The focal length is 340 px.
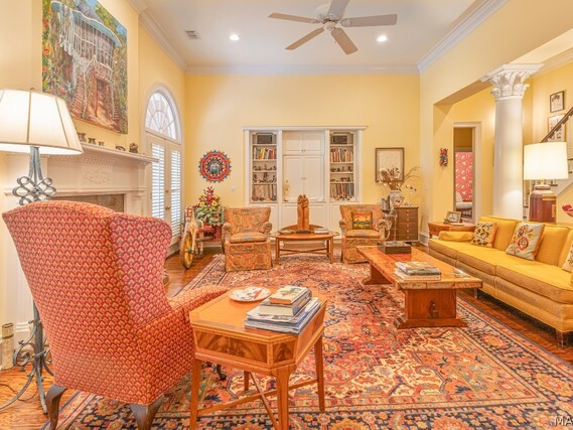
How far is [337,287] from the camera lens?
4096 millimetres

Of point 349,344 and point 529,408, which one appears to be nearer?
point 529,408

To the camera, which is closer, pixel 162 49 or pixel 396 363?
pixel 396 363

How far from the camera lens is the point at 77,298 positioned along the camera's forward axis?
1467 millimetres

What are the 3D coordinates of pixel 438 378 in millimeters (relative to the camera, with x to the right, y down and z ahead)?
(976, 1044, 2124)

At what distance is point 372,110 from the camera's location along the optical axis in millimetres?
7125

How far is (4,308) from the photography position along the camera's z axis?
7.88 ft

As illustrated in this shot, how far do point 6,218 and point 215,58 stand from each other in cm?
596

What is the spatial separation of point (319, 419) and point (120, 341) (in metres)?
1.07

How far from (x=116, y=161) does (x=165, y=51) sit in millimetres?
3120

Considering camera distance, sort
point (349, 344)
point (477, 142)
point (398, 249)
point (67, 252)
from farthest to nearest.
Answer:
1. point (477, 142)
2. point (398, 249)
3. point (349, 344)
4. point (67, 252)

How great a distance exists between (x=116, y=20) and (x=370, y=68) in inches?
191

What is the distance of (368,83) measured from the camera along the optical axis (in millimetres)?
7086

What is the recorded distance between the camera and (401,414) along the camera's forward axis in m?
1.79

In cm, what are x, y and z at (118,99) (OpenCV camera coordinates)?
(-194, -134, 398)

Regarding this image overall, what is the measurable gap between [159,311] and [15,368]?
5.11ft

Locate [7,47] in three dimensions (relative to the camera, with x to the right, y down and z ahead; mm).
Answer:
(-1879, -1129, 2351)

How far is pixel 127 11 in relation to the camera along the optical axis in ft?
14.2

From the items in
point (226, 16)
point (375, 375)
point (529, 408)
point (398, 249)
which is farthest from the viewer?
point (226, 16)

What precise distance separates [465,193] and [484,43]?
22.9ft

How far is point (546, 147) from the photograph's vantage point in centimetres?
369

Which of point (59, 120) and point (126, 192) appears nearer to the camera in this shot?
point (59, 120)

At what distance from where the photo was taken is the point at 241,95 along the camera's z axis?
710cm
